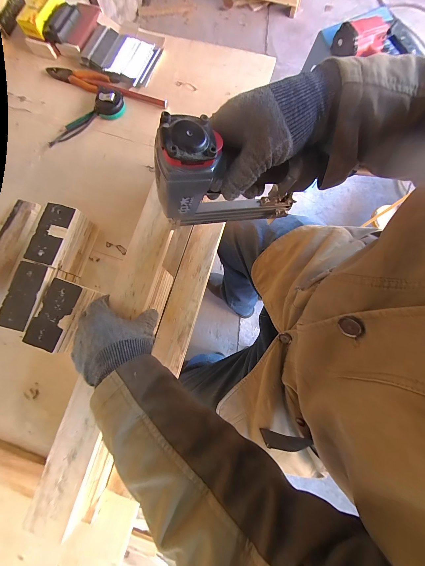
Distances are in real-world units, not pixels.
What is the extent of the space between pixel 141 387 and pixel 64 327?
0.227m

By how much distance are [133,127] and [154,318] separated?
1.618 ft

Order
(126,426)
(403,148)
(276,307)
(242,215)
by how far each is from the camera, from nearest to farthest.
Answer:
(126,426) < (403,148) < (242,215) < (276,307)

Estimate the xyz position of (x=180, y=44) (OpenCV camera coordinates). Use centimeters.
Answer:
(-8.4, -62.3, 59.4)

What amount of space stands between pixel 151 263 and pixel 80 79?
22.56 inches

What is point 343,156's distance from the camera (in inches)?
10.02

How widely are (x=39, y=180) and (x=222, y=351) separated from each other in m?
0.854

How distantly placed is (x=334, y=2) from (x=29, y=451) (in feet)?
6.992

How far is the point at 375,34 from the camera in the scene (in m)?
0.677

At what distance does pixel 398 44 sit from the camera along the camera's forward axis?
698mm

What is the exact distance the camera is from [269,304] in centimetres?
44.7

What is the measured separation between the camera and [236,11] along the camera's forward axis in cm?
122.5

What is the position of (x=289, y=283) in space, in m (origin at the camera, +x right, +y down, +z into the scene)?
(0.147, 0.001, 0.433)

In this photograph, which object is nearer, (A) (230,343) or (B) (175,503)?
(B) (175,503)

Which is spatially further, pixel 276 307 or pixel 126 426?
pixel 276 307

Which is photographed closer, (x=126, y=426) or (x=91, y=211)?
(x=126, y=426)

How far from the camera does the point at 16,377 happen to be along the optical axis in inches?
17.71

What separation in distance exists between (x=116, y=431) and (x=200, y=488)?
9.5 cm

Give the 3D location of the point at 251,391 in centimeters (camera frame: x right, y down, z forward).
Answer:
(7.2, 19.9, 41.6)

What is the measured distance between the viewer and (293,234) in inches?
20.50

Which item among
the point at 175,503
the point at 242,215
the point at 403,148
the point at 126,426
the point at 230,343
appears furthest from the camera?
the point at 230,343

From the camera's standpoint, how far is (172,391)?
10.27 inches

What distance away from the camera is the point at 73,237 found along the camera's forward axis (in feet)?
1.429
